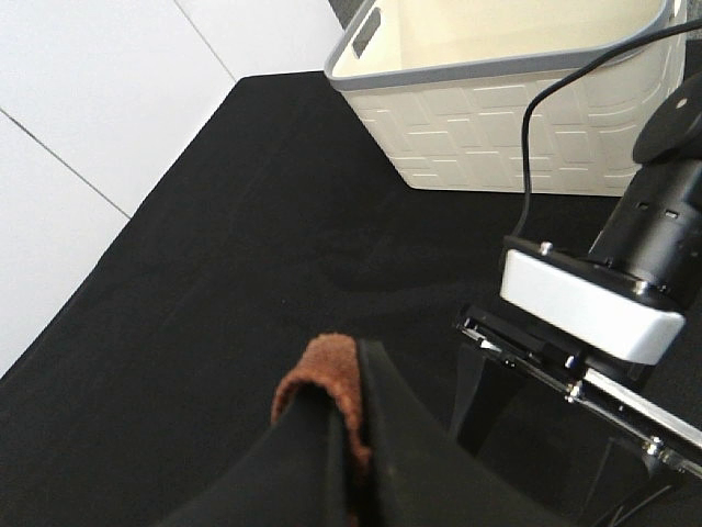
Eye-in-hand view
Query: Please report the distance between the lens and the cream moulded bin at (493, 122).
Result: 22.4 inches.
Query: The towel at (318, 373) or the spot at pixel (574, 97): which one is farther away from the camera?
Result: The spot at pixel (574, 97).
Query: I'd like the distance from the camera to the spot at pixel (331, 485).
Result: 2.6 inches.
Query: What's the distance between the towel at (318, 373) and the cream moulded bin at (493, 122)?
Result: 20.4 inches.
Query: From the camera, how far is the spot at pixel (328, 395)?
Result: 3.6 inches.
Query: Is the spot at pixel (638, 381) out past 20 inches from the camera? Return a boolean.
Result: False
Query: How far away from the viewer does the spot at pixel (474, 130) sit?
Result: 23.3 inches.
